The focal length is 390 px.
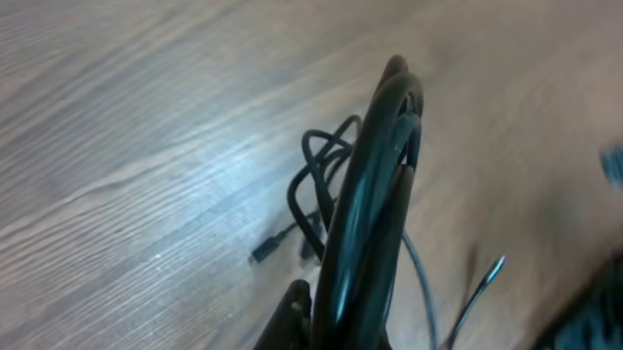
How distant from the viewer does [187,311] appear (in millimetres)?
341

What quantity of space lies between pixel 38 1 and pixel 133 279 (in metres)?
0.274

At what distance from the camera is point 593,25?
1.705 ft

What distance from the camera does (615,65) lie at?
0.511 metres

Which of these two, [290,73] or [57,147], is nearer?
[57,147]

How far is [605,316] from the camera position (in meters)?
0.371

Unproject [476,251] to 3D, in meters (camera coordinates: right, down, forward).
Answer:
(0.174, 0.081, 0.407)

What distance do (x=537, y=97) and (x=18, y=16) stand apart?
0.562 meters

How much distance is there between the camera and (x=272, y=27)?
1.370ft

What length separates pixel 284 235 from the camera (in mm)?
371

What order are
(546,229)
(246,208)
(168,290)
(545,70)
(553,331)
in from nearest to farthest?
(168,290) → (246,208) → (553,331) → (546,229) → (545,70)

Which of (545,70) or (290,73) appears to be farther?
(545,70)

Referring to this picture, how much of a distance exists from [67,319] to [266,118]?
0.777ft

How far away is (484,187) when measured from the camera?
42.6cm

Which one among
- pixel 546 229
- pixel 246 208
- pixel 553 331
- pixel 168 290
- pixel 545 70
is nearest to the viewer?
pixel 168 290

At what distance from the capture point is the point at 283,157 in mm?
388

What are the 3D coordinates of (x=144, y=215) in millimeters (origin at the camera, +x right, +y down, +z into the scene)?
(-145, 35, 351)

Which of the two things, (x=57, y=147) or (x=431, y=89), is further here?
(x=431, y=89)

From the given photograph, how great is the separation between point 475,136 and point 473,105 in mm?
39

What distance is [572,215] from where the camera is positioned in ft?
1.449

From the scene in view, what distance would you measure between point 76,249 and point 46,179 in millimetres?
66

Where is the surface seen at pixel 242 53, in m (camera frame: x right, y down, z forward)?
(-0.071, -0.125, 0.404)

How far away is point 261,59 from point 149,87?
4.42 inches
